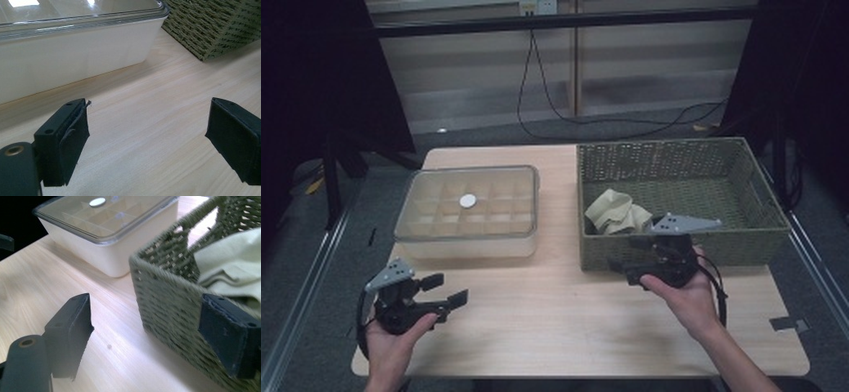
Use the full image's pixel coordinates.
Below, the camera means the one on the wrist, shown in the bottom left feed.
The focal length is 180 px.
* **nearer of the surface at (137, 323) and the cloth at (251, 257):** the cloth at (251, 257)
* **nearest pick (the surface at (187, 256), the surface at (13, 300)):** the surface at (187, 256)
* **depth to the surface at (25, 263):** 420 mm
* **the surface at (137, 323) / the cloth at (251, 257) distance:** 157 mm
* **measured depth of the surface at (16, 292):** 350 mm
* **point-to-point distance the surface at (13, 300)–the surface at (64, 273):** 108 mm
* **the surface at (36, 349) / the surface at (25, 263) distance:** 430 mm
